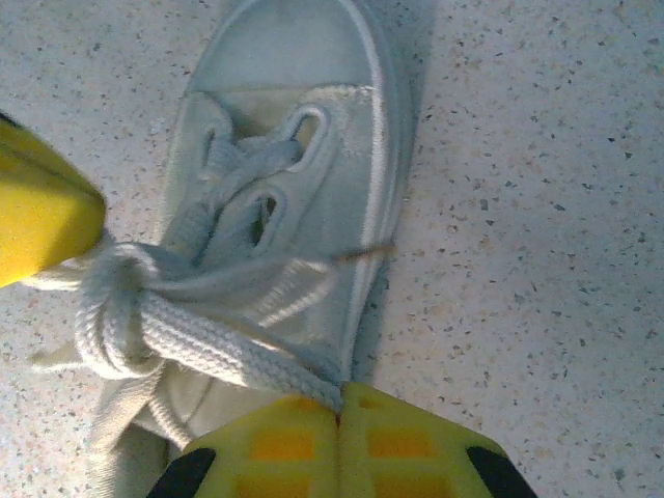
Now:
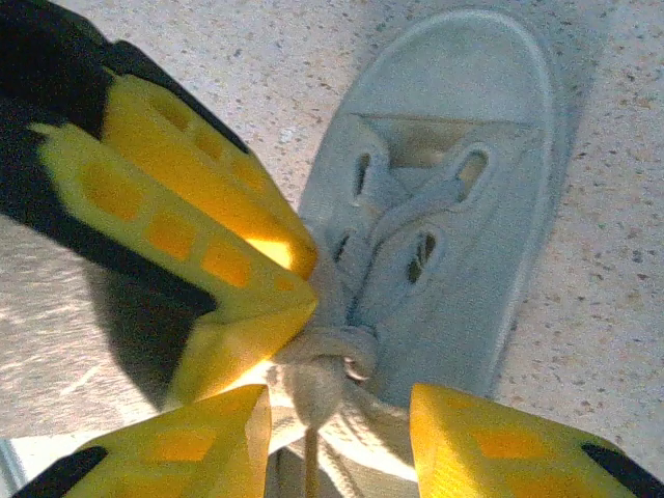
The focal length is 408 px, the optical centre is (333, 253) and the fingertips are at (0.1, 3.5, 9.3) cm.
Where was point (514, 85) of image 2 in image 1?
[338, 47]
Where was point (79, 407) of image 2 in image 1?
out of view
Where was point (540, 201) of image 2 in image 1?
[376, 156]
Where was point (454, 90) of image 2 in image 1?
[286, 58]
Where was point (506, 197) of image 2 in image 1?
[342, 154]
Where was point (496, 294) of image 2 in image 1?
[344, 248]
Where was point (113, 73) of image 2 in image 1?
out of view
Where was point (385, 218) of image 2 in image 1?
[223, 183]
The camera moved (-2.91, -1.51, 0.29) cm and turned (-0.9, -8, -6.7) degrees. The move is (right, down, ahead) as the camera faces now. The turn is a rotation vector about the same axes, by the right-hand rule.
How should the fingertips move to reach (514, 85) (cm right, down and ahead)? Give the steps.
In image 1: (338, 47)
Lens distortion: small
Without the rotation = (338, 47) rotated by (0.9, 8, 6.7) degrees = (421, 41)
Disparity in x = 421 - 514 = -93 px
Pixels from centre = 421 - 333 = 88 px
Depth = (focal length * move right - pixels from centre * move ahead) / disparity = (408 * (-2.91) - 88 * 0.29) / (-93) = (-1187.28 - 25.52) / (-93) = -1212.8 / (-93) = 13.0 cm
Right of the camera = (x - centre x) * depth / focal length = (514 - 333) * 13.0 / 408 = 5.8 cm
Down from the camera = (y - centre y) * depth / focal length = (85 - 253) * 13.0 / 408 = -5.4 cm
From the fingertips = (right, down, depth) - fingertips = (5.8, -5.4, 13.0) - (0.1, 3.5, 9.3) = (5.7, -8.9, 3.7) cm
Between the fingers? no
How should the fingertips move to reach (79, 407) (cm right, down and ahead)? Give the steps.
In image 1: out of view, so can't triangulate
Depth by eye: about 7.3 cm
Right of the camera = (x - centre x) * depth / focal length = (79 - 333) * 7.3 / 408 = -4.5 cm
Down from the camera = (y - centre y) * depth / focal length = (407 - 253) * 7.3 / 408 = 2.8 cm
From the fingertips = (right, down, depth) - fingertips = (-4.5, 2.8, 7.3) - (0.1, 3.5, 9.3) = (-4.6, -0.7, -2.0) cm
Between the fingers? maybe
